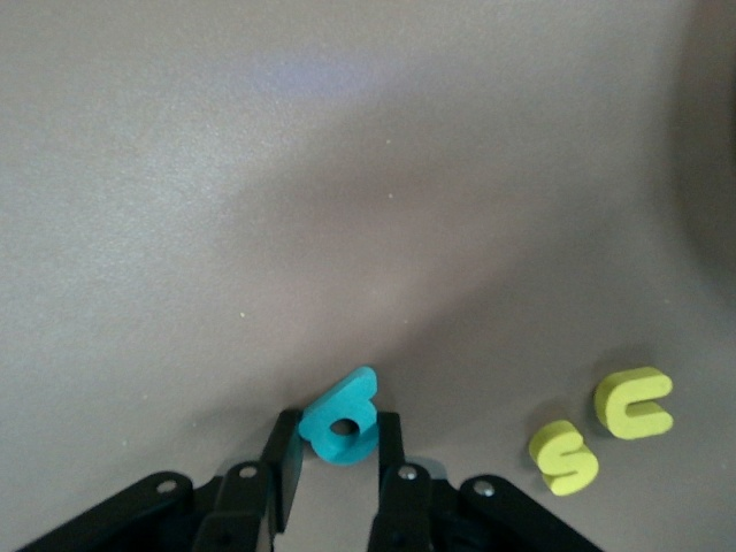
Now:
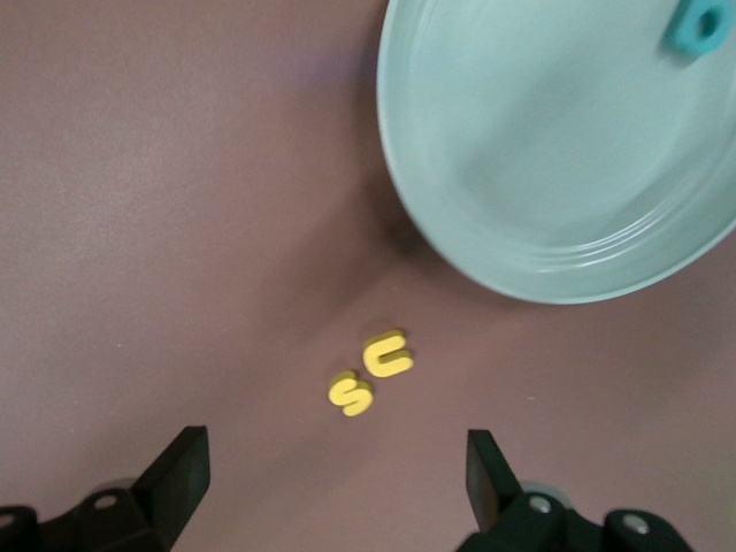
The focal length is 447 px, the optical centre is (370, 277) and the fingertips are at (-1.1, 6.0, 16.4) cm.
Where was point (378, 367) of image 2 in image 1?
[622, 421]
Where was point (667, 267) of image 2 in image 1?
out of view
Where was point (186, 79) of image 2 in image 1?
out of view
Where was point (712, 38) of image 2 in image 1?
out of view
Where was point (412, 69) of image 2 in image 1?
out of view
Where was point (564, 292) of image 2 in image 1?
out of view
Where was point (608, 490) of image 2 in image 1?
out of view
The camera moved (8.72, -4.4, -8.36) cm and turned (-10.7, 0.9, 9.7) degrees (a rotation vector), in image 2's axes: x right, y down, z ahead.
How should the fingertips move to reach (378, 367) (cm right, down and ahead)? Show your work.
Same point in image 1: (622, 421)
Lens distortion: small
Without the rotation = (622, 421) rotated by (10.7, -0.9, -9.7) degrees = (618, 291)
Disparity in x = 618 - 378 = 240 px
Pixels from centre = 618 - 370 = 248 px
Depth = (focal length * move right - pixels from centre * move ahead) / disparity = (447 * 8.72 - 248 * (-8.36)) / 240 = (3897.84 - (-2073.28)) / 240 = 5971.12 / 240 = 24.9 cm
Right of the camera = (x - centre x) * depth / focal length = (378 - 370) * 24.9 / 447 = 0.4 cm
Down from the camera = (y - centre y) * depth / focal length = (367 - 277) * 24.9 / 447 = 5.0 cm
From the fingertips = (right, down, depth) - fingertips = (0.4, 5.0, 24.9) - (-1.1, 6.0, 16.4) = (1.5, -1.0, 8.5) cm
Between the fingers? no
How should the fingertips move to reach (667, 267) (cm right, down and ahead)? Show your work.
Same point in image 1: out of view, so can't triangulate
Depth: about 22.1 cm
Right of the camera: about 14.9 cm
Down from the camera: about -0.5 cm
From the fingertips = (right, down, depth) - fingertips = (14.9, -0.5, 22.1) - (-1.1, 6.0, 16.4) = (16.0, -6.5, 5.7) cm
Between the fingers? no
